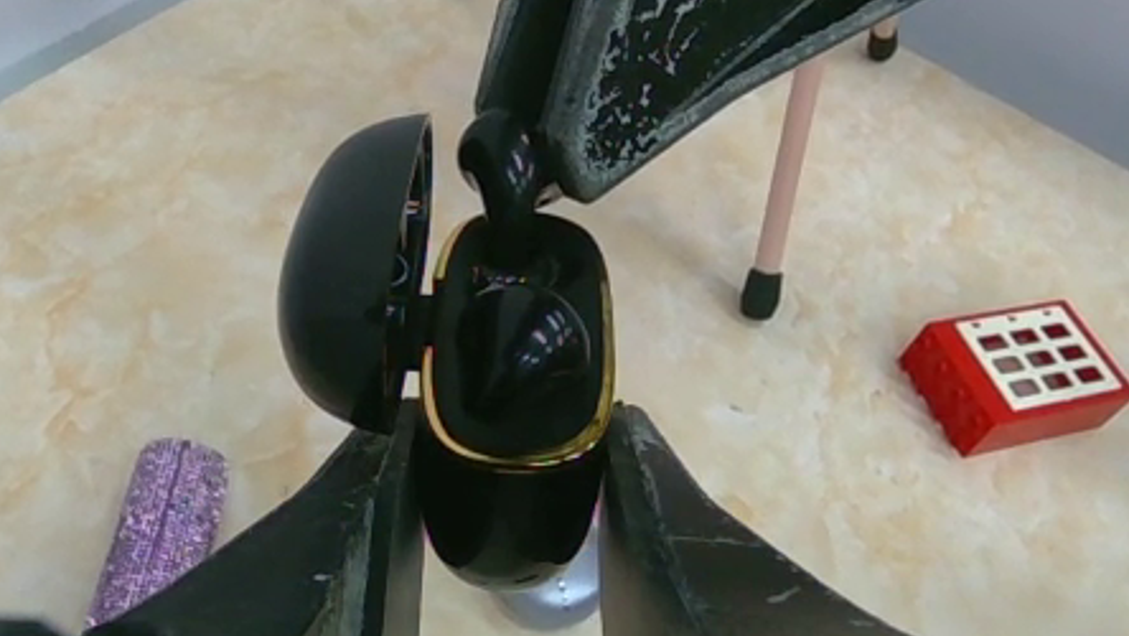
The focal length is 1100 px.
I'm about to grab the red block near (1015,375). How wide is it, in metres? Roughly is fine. Best guess: 0.07m.
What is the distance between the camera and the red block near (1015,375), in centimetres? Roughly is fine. Somewhere near 55cm.
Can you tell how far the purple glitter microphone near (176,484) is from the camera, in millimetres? Estimated at 418mm.
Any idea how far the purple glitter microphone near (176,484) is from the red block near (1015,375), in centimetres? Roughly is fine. Approximately 41cm.
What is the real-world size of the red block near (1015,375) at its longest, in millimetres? It comes to about 102mm.
